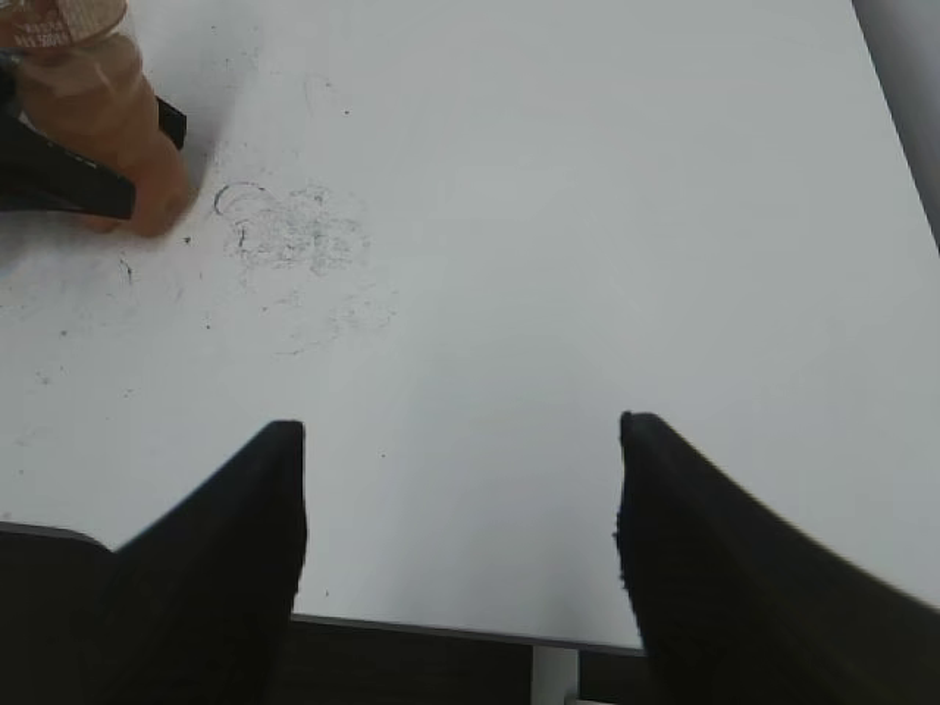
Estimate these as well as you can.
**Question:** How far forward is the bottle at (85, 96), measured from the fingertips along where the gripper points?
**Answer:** 21.4 centimeters

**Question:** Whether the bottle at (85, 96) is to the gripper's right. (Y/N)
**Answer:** N

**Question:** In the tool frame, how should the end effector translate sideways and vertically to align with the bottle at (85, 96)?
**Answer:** left: 15.1 centimeters; up: 3.5 centimeters

